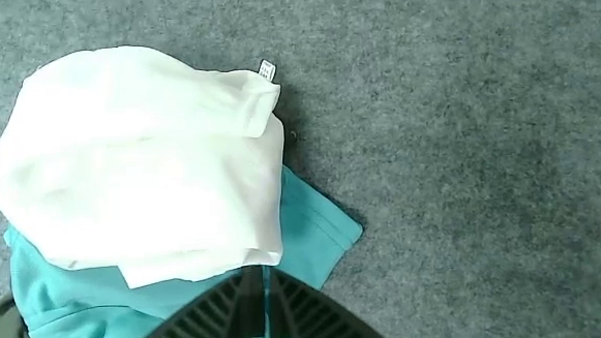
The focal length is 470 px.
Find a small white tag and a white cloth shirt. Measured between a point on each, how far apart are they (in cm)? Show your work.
Small white tag: at (267, 69), depth ≈ 28.4 cm
White cloth shirt: at (137, 162), depth ≈ 22.7 cm
Offset in the image plane ≈ 8.5 cm
Depth offset = 28.4 - 22.7 = 5.7 cm
Total distance = √(offset in the image plane² + depth offset²) = √(8.5² + 5.7²) = 10.2 cm
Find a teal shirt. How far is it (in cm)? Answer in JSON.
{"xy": [83, 315], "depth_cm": 24.8}
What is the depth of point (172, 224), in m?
0.22
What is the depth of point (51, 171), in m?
0.23
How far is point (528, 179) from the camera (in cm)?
27.2
